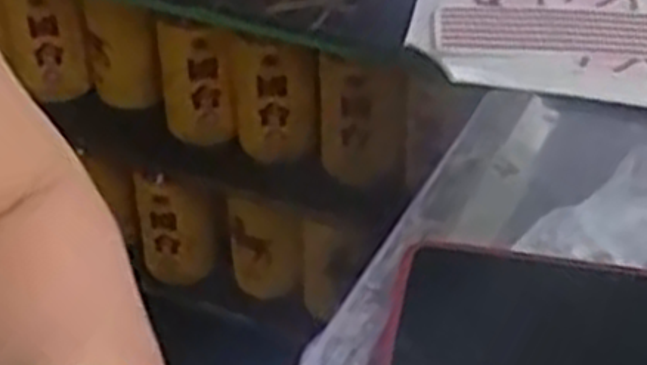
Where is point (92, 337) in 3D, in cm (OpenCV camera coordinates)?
(-7.1, 4.8, 35.0)

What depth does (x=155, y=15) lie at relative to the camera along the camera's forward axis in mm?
1175

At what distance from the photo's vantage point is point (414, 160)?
113.0 centimetres

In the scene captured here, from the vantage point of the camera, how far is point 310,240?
4.062 feet

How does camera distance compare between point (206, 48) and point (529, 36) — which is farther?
point (206, 48)

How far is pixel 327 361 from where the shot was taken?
449 millimetres

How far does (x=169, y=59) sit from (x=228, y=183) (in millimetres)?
153

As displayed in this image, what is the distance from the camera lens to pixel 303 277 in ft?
4.157

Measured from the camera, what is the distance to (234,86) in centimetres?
118.1

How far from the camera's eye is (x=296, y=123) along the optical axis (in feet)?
3.849

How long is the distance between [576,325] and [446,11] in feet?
0.903

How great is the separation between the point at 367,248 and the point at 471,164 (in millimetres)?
649

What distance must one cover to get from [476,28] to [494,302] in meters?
0.240

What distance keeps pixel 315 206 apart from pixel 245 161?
0.092 meters

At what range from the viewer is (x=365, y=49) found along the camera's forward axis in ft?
3.519

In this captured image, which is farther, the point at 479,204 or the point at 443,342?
the point at 479,204

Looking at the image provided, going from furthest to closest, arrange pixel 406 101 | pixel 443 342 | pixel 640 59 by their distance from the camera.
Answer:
1. pixel 406 101
2. pixel 640 59
3. pixel 443 342

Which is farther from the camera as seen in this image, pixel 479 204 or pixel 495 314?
pixel 479 204

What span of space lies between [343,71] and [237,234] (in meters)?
0.271

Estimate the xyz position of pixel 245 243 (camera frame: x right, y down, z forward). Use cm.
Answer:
(-8.8, 6.9, 128.8)

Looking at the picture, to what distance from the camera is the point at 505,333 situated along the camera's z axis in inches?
17.82

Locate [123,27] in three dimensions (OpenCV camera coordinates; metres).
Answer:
(-0.212, -0.165, 1.209)

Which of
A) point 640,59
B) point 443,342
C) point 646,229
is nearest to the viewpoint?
point 443,342
